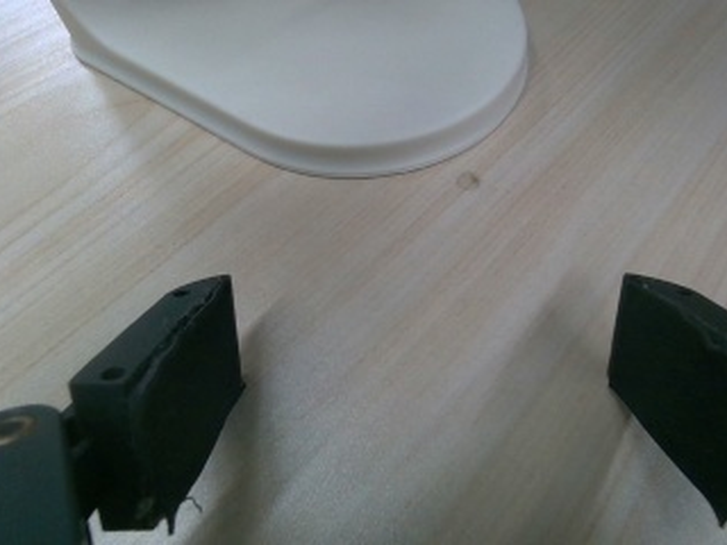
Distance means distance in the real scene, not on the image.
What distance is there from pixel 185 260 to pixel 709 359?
0.107 metres

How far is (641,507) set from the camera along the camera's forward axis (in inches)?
3.58

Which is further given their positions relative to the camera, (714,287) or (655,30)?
(655,30)

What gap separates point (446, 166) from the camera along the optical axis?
5.21 inches

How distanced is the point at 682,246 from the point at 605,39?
0.260 feet

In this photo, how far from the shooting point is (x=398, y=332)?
0.359ft

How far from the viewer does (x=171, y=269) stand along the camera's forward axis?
119mm

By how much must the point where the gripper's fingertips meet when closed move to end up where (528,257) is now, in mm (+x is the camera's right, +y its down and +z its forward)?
(27, -11, 5)

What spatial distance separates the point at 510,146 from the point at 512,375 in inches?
2.58

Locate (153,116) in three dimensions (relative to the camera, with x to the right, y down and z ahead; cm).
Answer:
(-6.1, -4.5, 14.4)

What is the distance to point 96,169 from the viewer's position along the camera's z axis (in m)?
0.135

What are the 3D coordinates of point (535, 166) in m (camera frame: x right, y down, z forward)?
(0.046, -0.028, 0.132)

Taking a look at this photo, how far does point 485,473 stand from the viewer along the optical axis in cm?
9.5

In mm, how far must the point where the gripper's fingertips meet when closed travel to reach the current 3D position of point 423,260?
12

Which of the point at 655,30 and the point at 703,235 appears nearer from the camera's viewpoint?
the point at 703,235

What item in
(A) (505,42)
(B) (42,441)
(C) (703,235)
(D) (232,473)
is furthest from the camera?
(A) (505,42)

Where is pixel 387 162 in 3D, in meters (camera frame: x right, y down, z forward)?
(0.006, -0.029, 0.132)

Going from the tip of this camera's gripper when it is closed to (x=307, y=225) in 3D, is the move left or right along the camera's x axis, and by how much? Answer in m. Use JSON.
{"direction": "left", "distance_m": 0.027}

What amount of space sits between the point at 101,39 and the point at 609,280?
0.517 feet

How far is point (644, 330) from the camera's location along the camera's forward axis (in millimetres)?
81

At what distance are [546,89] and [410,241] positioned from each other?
6.9 cm

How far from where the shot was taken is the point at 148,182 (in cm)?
13.2

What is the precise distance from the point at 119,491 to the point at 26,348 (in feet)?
0.225

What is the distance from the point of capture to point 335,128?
13.1cm

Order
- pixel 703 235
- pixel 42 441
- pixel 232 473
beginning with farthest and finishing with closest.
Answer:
pixel 703 235 > pixel 232 473 > pixel 42 441

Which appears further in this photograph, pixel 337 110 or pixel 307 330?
pixel 337 110

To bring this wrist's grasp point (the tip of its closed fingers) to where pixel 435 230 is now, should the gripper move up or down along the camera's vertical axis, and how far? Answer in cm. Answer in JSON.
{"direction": "up", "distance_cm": 1.8}
